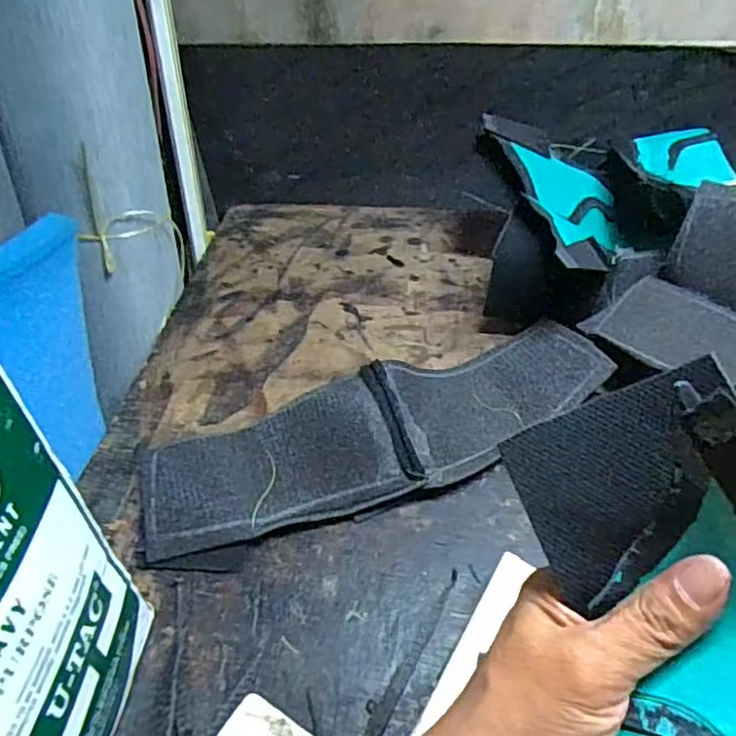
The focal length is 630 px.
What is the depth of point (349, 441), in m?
0.414
